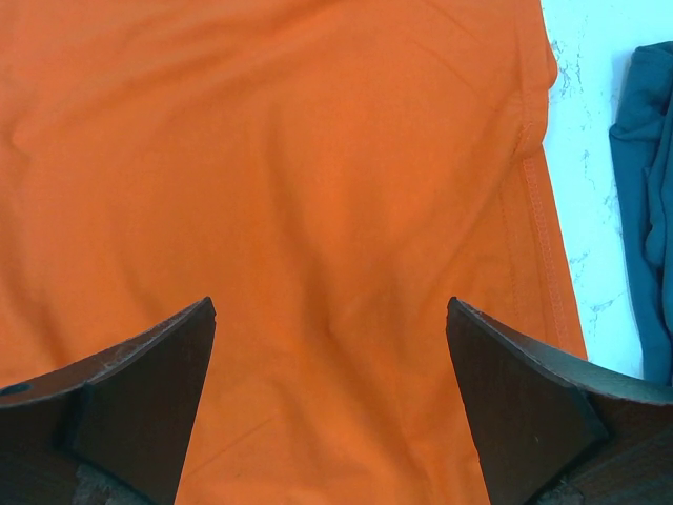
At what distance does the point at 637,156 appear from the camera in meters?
0.274

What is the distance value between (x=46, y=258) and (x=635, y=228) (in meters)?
0.379

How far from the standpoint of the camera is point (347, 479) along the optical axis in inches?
9.04

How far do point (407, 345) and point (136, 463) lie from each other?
18.2 cm

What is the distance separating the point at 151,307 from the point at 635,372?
0.304 meters

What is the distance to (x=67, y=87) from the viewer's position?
0.277 m

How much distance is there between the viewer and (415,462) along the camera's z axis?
0.770 feet

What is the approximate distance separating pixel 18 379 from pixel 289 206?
187 mm

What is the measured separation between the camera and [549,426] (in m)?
0.079

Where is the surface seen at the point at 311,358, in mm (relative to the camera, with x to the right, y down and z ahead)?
(-14, 62, 245)

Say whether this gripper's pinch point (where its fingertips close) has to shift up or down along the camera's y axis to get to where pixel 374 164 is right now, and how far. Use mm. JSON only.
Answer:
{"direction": "up", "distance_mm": 80}

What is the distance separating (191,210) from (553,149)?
24.7cm

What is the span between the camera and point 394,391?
9.59 inches

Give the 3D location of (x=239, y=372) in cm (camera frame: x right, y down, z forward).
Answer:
(-5.6, 7.0, 24.2)

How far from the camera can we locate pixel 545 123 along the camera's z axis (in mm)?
261

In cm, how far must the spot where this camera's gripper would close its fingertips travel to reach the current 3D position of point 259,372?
11.4

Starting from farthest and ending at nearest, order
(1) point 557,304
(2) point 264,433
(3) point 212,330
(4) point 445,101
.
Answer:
(4) point 445,101
(1) point 557,304
(2) point 264,433
(3) point 212,330

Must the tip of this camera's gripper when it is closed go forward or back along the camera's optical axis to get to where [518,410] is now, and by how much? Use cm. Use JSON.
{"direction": "back", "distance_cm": 5.7}

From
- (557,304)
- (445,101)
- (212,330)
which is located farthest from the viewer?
(445,101)

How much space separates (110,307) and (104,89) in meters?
0.149

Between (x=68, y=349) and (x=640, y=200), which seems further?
(x=640, y=200)

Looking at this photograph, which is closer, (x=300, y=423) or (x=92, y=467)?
(x=92, y=467)

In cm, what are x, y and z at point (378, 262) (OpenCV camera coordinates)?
(2.7, 0.6, 25.9)

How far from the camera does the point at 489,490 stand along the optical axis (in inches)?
4.36

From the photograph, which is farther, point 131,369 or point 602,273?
point 602,273

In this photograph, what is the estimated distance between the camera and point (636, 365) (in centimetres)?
25.6

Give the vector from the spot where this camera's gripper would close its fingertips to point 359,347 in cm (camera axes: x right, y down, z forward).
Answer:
(1.7, 3.6, 9.9)
